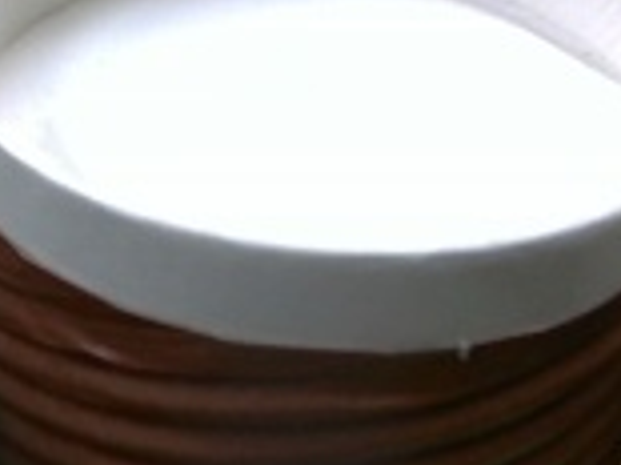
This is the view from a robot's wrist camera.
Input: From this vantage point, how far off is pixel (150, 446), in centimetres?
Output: 6.2 cm
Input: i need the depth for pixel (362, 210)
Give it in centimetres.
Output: 6.6 cm
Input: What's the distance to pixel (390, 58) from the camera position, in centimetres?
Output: 8.2 cm
